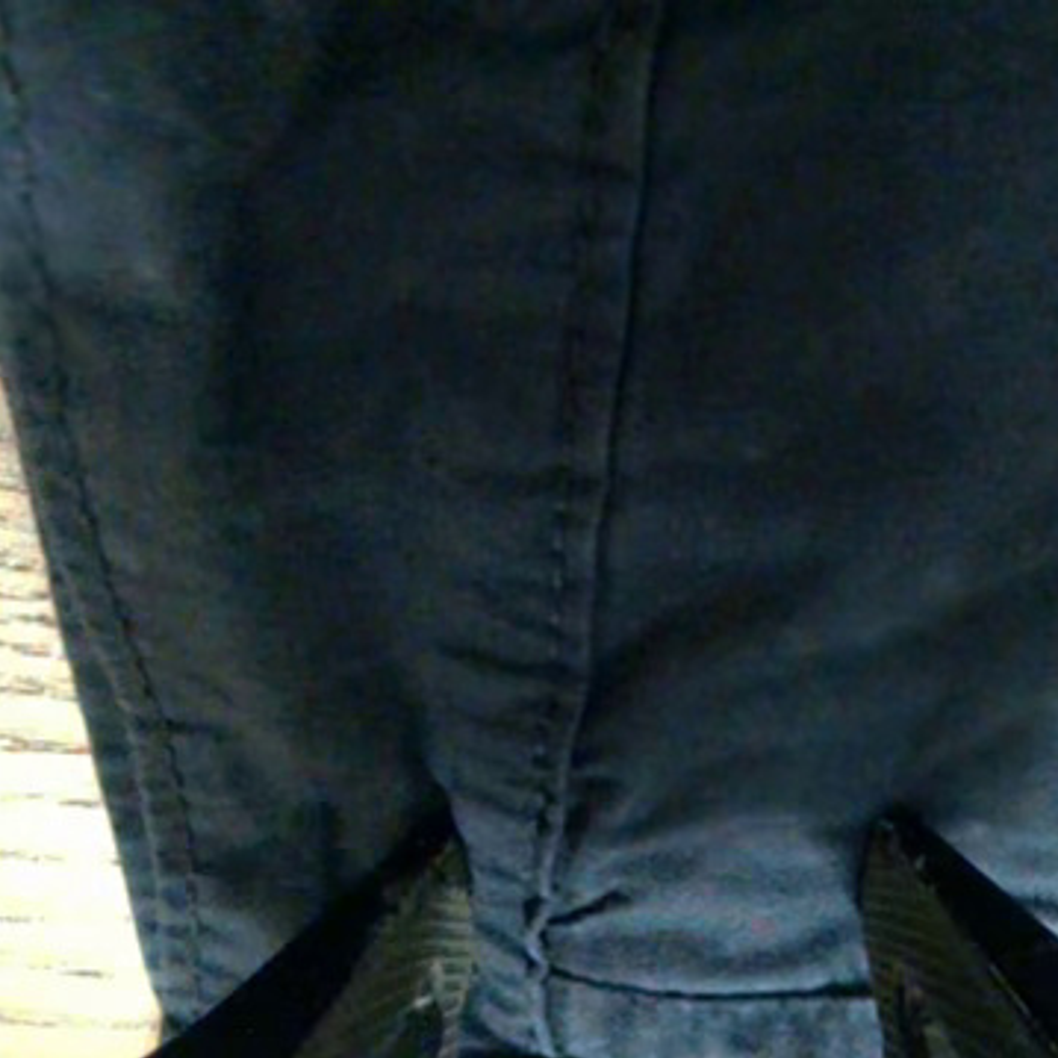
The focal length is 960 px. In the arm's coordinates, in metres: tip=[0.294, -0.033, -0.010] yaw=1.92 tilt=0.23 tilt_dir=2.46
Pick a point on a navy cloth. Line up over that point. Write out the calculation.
Navy cloth: pixel (764, 417)
Where the gripper would land: (651, 856)
Gap right in the image ≈ 0.009 m
Gap up in the image ≈ 0.046 m
Image right, in the arm's axes = (cos(yaw), sin(yaw)) = (cos(1.92), sin(1.92)) = (-0.342, 0.940)
Image up, in the arm's axes = (-sin(yaw), cos(yaw)) = (-0.940, -0.342)
Move = gap right × image right + gap up × image up = 0.009 × (-0.342, 0.940) + 0.046 × (-0.940, -0.342) = (-0.046, -0.007) m
New position = tip + move = (0.294, -0.033) + (-0.046, -0.007) = (0.248, -0.040) m
Distance to move = √((-0.046)² + (-0.007)²) = 0.047 m
Already lined up (within 0.02 m)? 0.047 ≥ 0.02, so no
